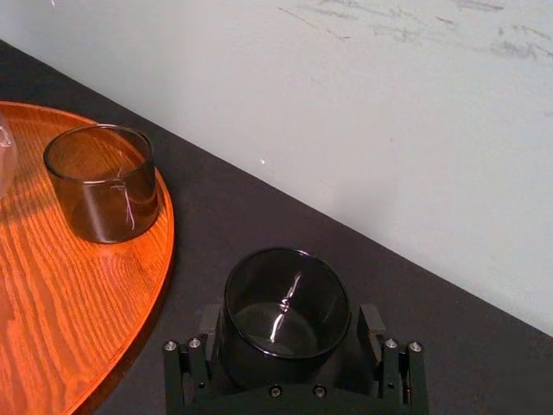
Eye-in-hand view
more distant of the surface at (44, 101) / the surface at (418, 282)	the surface at (44, 101)
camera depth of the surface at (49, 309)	21 cm
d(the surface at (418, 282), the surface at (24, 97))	46 cm
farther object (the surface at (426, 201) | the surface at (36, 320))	the surface at (426, 201)
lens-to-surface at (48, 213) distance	26 cm
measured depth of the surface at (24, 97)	39 cm
